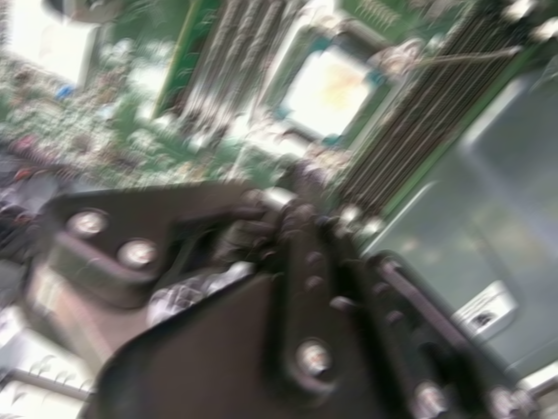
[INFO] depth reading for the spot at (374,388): 7.1 cm
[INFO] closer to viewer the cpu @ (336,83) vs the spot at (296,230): the spot at (296,230)
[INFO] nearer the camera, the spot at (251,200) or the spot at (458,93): the spot at (251,200)
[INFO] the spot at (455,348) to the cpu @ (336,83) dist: 15.8 cm
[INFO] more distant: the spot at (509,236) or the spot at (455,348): the spot at (509,236)
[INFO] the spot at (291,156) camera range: 23.2 cm
